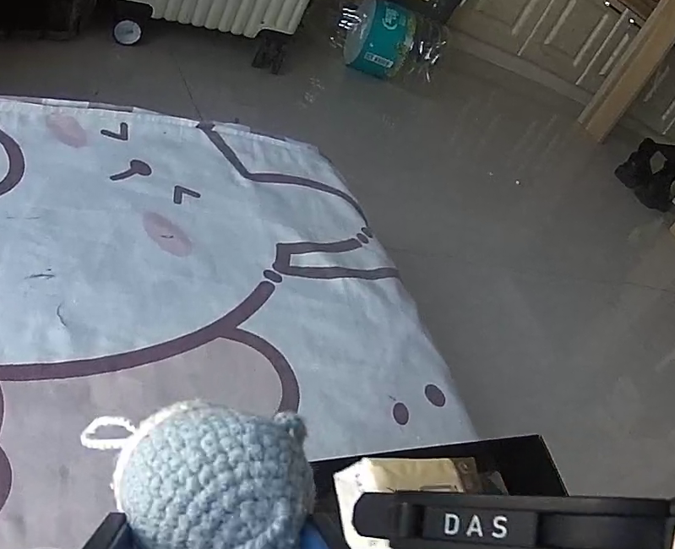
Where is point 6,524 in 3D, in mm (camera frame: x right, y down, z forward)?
(-158, 118, 256)

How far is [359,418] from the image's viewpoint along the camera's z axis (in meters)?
0.41

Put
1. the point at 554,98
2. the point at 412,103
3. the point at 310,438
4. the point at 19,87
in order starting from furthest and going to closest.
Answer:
the point at 554,98, the point at 412,103, the point at 19,87, the point at 310,438

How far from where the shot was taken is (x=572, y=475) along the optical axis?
0.78 m

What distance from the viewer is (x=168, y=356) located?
1.234ft

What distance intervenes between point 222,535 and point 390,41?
1.31 metres

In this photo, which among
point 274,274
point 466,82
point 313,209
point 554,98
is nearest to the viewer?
point 274,274

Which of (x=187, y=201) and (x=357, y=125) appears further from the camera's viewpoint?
(x=357, y=125)

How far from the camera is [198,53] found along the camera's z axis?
1110mm

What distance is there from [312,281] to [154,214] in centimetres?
13.2

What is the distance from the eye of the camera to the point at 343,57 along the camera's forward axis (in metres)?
1.37

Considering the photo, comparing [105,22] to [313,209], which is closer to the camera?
[313,209]

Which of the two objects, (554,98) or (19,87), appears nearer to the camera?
(19,87)

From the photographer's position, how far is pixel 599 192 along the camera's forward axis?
5.360ft

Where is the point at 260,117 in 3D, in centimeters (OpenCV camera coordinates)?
(-12.0, -26.5, 103.3)

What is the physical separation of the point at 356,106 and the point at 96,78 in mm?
514

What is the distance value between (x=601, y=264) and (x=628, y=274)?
0.357 feet

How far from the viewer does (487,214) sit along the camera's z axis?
3.802ft

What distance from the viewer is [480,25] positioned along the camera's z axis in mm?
1905

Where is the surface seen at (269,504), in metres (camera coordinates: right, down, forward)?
(-0.014, 0.051, 0.133)

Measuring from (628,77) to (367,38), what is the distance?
3.748 ft

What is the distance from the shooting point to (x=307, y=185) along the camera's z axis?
587 mm

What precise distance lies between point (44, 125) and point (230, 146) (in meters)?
0.17
